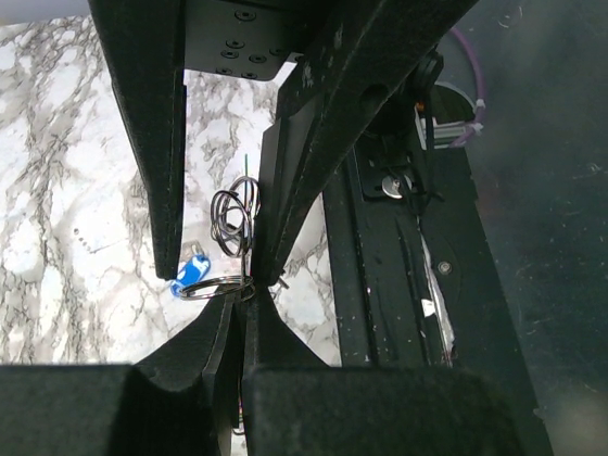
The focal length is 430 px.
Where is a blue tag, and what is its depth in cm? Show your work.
Position in the image: (197, 267)
Edge pixels: (171, 293), (207, 258)
Size in pixels = sqrt((207 - 171)^2 + (293 - 258)^2) = 50 px
Actual size ≈ 5.0 cm
Distance = focal length * actual size / size in pixels = 430 * 5.0 / 50 = 43.0 cm
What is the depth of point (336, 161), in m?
0.122
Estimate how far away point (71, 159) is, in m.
0.517
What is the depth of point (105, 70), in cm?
57.7
